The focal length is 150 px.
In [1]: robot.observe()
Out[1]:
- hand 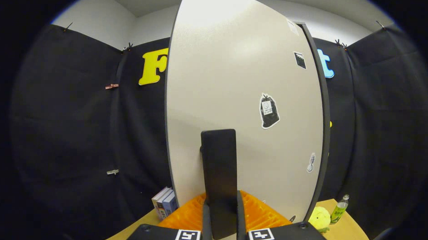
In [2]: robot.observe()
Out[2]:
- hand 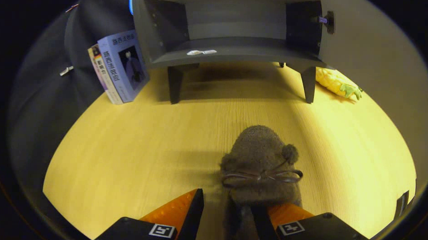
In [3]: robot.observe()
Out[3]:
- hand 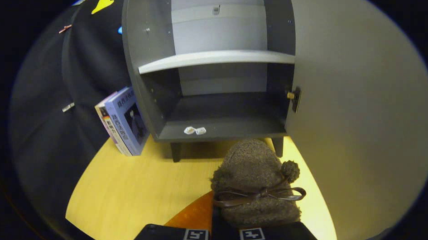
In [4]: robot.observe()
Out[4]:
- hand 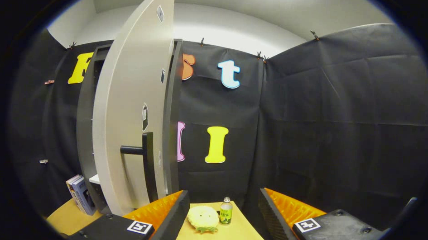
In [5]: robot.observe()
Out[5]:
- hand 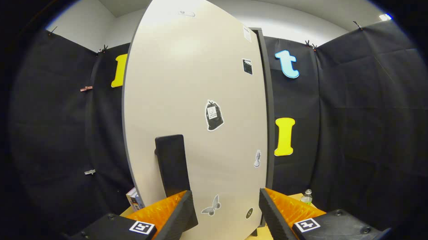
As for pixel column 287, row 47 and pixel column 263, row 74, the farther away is pixel column 287, row 47.
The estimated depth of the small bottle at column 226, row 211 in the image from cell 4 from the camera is 0.62 m.
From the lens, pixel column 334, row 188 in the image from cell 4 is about 0.51 m away.
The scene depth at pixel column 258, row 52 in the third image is 0.36 m.
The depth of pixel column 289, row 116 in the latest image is 1.04 m.
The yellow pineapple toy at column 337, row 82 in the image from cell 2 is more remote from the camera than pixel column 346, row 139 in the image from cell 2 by 0.09 m.
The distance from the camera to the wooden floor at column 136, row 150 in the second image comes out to 0.24 m.
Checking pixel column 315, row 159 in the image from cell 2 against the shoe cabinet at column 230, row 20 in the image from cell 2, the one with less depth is pixel column 315, row 159 in the image from cell 2.
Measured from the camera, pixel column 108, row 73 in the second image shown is 0.32 m away.
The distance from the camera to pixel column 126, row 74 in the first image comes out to 0.46 m.
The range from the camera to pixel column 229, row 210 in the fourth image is 0.62 m.
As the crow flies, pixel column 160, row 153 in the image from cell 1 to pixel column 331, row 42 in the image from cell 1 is 0.75 m.
